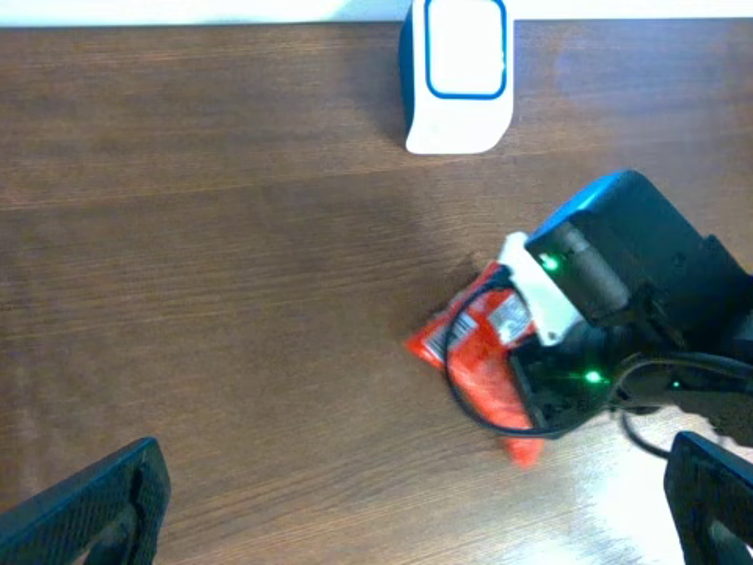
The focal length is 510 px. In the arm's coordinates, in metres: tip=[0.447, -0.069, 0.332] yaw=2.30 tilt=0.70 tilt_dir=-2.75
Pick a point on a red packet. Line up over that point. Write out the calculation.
Red packet: at (493, 324)
Where the gripper would land: (309, 401)
Offset right in the picture ≈ 0.138 m
Offset up in the picture ≈ 0.063 m
Picture right, in the arm's axes = (cos(yaw), sin(yaw)) = (cos(2.30), sin(2.30)) = (-0.666, 0.746)
Picture up, in the arm's axes = (-sin(yaw), cos(yaw)) = (-0.746, -0.666)
Move = offset right · picture right + offset up · picture up = 0.138 · (-0.666, 0.746) + 0.063 · (-0.746, -0.666) = (-0.139, 0.061) m
Target = tip + move = (0.447, -0.069) + (-0.139, 0.061) = (0.308, -0.008) m
Length of the move = √((-0.139)² + 0.061²) = 0.152 m
Lined up before the move (within 0.02 m)? 0.152 ≥ 0.02, so no
